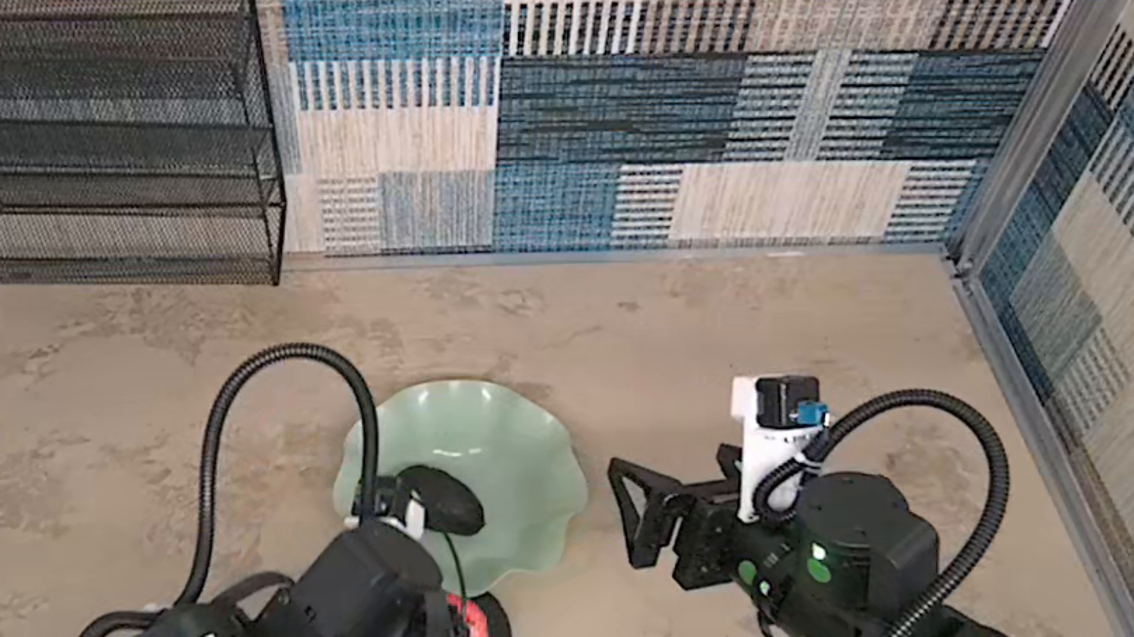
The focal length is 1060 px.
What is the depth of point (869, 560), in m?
0.555
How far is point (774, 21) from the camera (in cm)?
105.0
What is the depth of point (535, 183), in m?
1.198
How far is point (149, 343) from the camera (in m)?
1.165
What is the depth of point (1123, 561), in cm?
102.2
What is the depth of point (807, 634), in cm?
62.1
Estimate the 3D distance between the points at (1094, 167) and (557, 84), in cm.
53.5
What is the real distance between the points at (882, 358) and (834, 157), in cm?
22.9
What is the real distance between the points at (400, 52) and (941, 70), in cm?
55.6
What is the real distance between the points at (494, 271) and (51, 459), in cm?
53.3
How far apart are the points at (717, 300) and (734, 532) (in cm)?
56.5
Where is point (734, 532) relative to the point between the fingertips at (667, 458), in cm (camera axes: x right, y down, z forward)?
2.0, 3.9, -9.7
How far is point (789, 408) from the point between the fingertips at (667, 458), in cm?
14.1
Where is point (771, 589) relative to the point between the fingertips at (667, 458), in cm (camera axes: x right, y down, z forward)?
3.4, 6.9, -12.7
